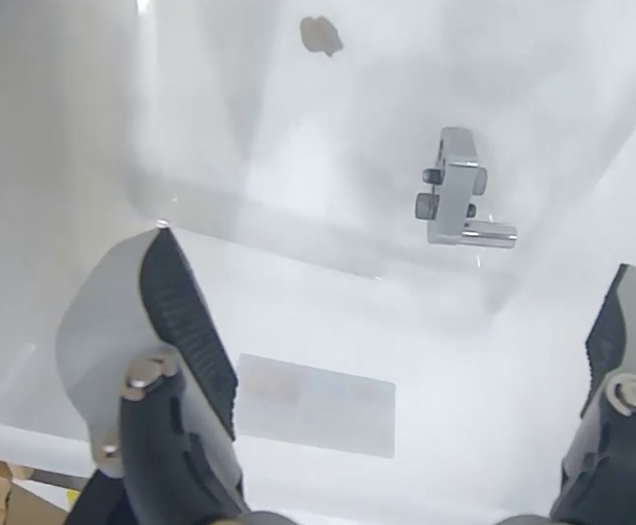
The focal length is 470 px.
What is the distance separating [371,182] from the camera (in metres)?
0.178

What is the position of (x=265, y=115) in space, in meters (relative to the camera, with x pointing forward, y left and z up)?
(0.164, 0.018, 0.051)

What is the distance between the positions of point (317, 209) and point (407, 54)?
69mm

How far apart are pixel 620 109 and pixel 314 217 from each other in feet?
0.392

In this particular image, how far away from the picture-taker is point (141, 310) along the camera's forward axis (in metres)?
0.100

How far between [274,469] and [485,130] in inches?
5.41

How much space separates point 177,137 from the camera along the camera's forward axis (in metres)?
0.173

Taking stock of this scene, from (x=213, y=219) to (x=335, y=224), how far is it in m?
0.051

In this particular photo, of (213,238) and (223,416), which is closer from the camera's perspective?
(223,416)

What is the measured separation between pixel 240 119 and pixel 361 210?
58 millimetres

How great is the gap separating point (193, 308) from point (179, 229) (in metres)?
0.096

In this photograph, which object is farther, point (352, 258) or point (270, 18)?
point (352, 258)

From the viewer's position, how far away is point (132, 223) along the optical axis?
196mm

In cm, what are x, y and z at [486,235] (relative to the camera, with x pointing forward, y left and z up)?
(17.2, -6.4, 1.0)

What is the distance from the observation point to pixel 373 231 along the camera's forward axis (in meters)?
0.194

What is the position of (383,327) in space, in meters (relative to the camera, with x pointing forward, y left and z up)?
(0.232, -0.033, -0.033)

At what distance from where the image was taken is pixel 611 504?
2.62 inches

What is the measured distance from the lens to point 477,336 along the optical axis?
9.11 inches

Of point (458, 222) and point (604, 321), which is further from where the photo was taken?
point (458, 222)

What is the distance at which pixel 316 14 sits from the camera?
0.141m

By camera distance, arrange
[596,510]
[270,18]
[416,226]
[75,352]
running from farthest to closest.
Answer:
[416,226], [270,18], [75,352], [596,510]

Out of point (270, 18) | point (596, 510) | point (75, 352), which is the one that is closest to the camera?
point (596, 510)

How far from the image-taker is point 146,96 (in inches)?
6.40
